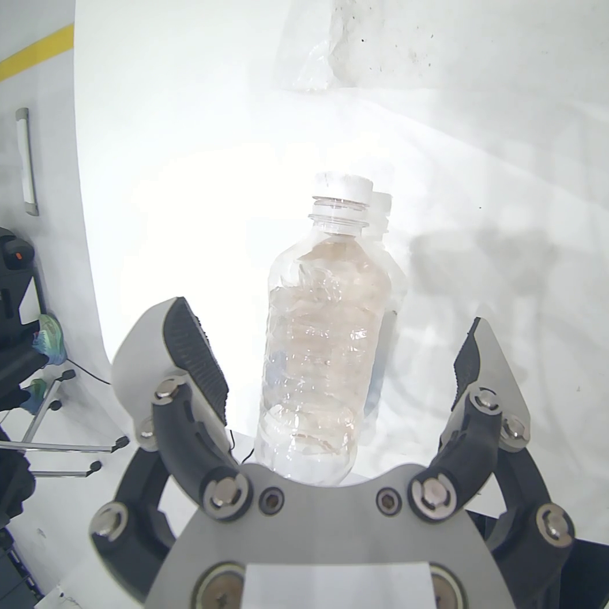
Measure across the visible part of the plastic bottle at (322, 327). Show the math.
True size ≈ 6.1 cm
Edges: (268, 316), (377, 339)
Size in pixels = √((377 - 268)² + (339 - 316)²) = 111 px
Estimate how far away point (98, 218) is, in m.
0.244
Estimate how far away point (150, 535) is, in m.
0.063
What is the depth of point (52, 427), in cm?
167.2
